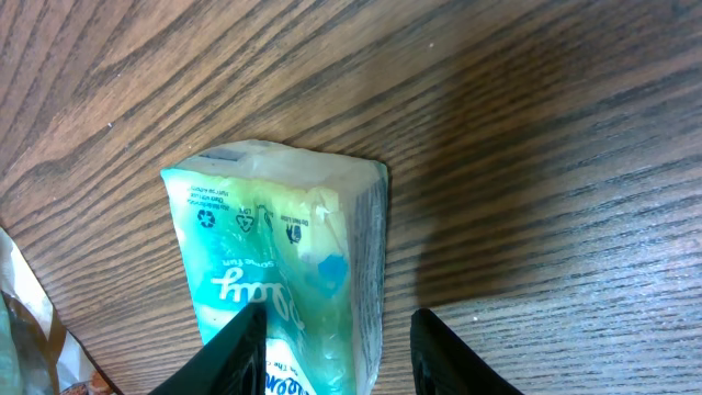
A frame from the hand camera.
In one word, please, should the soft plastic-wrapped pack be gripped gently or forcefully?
Gently
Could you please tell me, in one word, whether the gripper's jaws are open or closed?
Open
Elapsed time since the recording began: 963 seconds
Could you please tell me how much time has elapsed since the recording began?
963 seconds
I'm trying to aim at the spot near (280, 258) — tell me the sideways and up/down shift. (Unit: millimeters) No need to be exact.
15 millimetres to the left, 24 millimetres up.
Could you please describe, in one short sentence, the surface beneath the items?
The items are on a brown surface with a dark wood grain.
